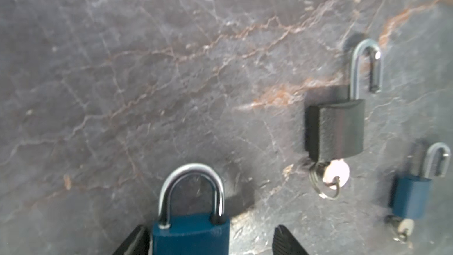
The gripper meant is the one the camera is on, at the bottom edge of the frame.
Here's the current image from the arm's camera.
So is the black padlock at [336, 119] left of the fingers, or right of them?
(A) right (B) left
(A)
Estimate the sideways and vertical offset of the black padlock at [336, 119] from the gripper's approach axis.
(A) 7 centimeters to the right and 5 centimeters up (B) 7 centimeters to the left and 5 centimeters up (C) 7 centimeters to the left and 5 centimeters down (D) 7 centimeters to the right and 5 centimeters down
(A)
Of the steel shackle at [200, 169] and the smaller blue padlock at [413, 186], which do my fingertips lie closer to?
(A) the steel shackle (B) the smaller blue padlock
(A)
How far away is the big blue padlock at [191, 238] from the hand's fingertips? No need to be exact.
1 centimeter.
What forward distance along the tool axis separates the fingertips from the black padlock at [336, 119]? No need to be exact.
3 centimeters.
